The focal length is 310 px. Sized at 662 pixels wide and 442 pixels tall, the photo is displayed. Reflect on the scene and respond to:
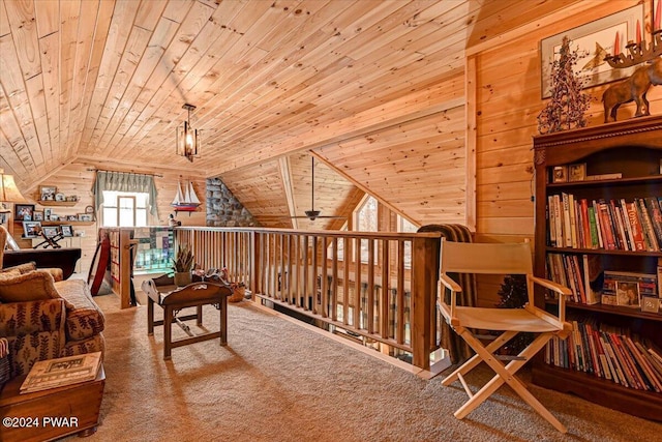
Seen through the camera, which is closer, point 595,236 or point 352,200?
point 595,236

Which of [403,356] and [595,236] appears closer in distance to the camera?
[595,236]

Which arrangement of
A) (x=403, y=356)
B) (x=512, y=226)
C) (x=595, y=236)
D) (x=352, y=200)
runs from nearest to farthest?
1. (x=595, y=236)
2. (x=512, y=226)
3. (x=403, y=356)
4. (x=352, y=200)

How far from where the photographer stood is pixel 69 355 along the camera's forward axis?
1.74 meters

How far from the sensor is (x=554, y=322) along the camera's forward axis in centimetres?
161

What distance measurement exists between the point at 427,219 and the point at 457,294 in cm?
267

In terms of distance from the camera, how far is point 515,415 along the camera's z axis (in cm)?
161

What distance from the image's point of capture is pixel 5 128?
2.45 meters

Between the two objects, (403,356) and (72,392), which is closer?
(72,392)

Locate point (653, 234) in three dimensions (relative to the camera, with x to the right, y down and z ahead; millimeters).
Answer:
(1599, 67, 1562)

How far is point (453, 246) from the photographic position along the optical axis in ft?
6.50

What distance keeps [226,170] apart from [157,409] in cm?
531

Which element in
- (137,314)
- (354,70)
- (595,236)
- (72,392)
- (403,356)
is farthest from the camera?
(403,356)

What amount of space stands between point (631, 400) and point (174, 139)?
5353 millimetres

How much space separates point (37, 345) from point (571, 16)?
11.7 feet

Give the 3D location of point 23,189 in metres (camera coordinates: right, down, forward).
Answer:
(-4.95, -0.50, 5.06)

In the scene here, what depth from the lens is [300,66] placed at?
2.59 meters

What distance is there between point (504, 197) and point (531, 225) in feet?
0.86

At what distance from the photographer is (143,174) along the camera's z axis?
6.32 m

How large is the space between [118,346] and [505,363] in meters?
2.84

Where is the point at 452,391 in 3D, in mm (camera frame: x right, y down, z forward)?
(716, 1005, 1854)

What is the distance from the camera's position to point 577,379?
176 cm

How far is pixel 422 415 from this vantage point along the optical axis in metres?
1.62
